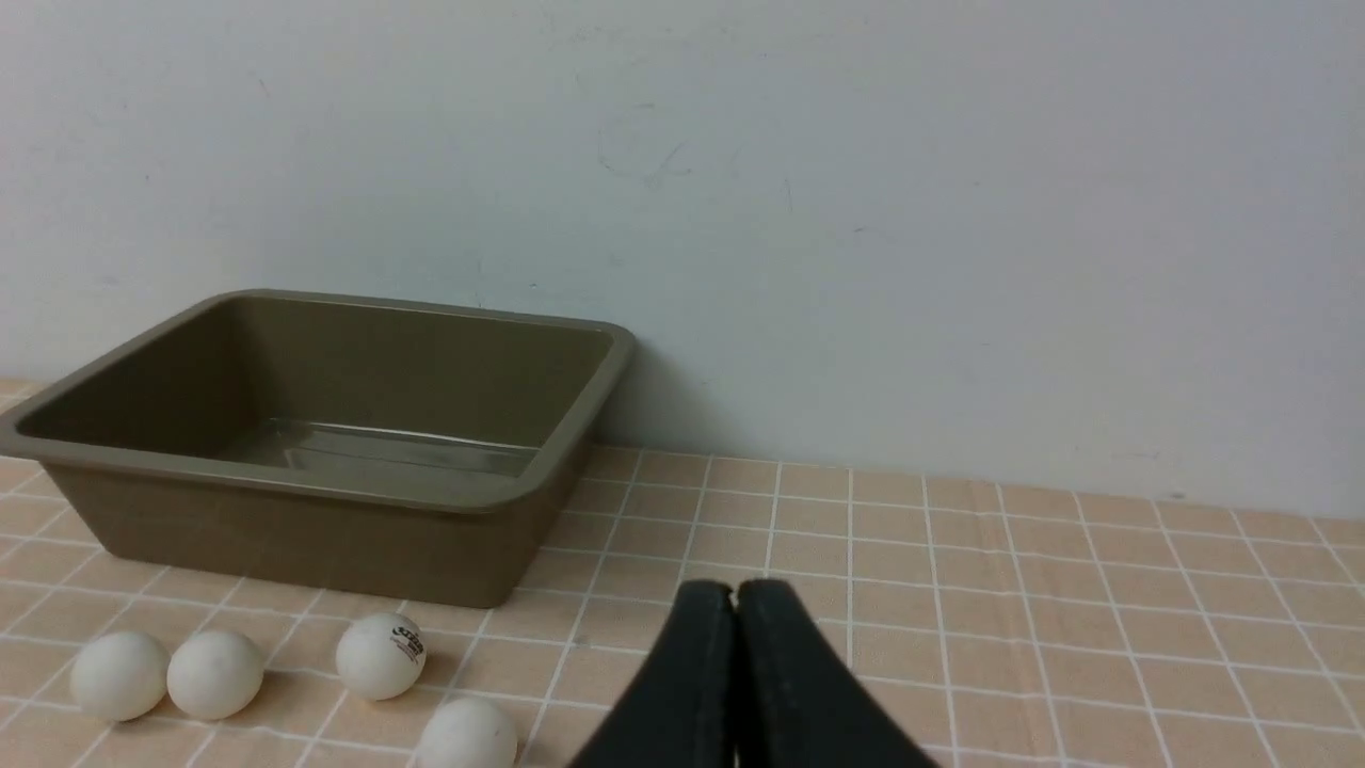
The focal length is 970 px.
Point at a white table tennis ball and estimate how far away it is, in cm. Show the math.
Position in the image: (215, 673)
Edges: (184, 643), (246, 705)
Size in the image = √((246 - 184)² + (705 - 643)²) = 88 px
Physical size ≈ 4.0 cm
Distance = focal length · physical size / size in the image = 970 · 4.0 / 88 = 44.1 cm
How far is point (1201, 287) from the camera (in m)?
0.567
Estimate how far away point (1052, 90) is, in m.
0.528
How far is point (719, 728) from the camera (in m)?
0.084
